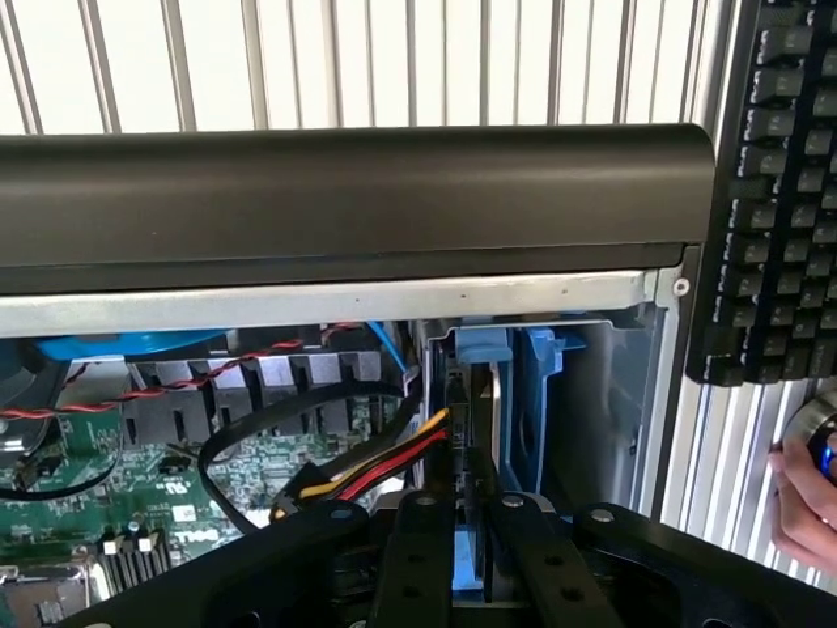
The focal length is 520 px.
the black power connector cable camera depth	21.6cm
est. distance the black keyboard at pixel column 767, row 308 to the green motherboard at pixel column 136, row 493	39.9cm
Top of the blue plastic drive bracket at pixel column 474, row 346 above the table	16.4cm
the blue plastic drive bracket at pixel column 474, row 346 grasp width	1.0cm
